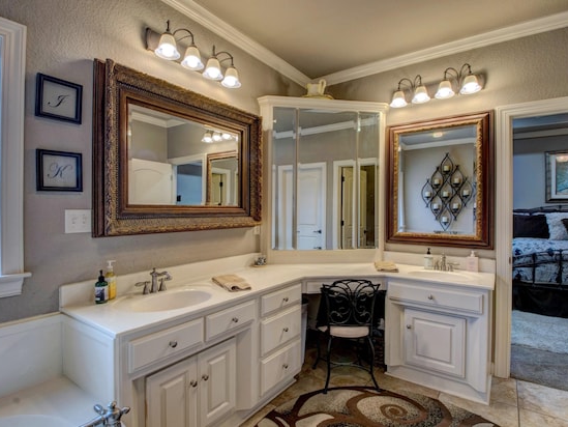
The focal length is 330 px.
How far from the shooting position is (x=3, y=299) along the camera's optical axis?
1449mm

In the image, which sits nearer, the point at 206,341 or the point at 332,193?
the point at 206,341

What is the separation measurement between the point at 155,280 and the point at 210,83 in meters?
1.44

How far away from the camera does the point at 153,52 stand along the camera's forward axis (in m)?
2.03

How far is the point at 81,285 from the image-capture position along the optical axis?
1.69 meters

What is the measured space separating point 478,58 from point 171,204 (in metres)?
2.68

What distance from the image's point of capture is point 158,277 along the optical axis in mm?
1984

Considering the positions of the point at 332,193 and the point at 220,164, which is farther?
the point at 332,193

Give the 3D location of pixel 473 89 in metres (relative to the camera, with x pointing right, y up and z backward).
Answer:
(1.51, 0.98, -2.60)

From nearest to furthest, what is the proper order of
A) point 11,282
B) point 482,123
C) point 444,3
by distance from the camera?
point 11,282, point 444,3, point 482,123

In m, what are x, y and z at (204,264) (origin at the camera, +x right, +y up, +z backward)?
(-0.57, -0.37, -2.34)

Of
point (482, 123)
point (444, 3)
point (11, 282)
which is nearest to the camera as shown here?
point (11, 282)

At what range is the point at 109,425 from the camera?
106 centimetres

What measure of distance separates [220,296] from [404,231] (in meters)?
1.90

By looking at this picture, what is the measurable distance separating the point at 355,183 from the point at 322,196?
347 mm

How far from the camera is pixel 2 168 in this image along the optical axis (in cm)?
143

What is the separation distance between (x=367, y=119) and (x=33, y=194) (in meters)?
2.61

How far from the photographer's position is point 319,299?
10.4 ft

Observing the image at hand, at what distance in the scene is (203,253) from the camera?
7.79 feet

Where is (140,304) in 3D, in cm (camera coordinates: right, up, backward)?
(-79, -50, -180)

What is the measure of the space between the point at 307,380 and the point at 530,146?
223 inches

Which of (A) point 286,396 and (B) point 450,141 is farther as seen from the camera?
(B) point 450,141

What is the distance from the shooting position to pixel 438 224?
2.88 meters
